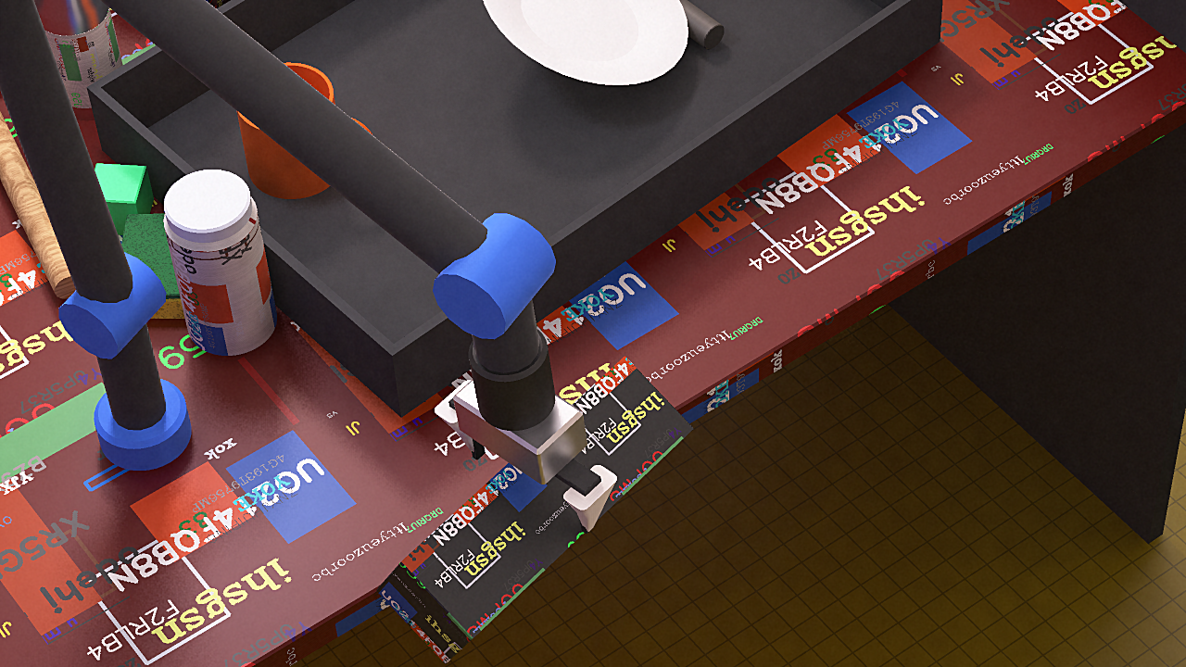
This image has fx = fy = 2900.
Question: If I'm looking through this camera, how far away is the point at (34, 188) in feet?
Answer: 7.8 feet

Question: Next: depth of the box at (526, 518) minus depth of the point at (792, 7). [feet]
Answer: -1.9 feet

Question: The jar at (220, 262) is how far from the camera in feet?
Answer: 7.2 feet

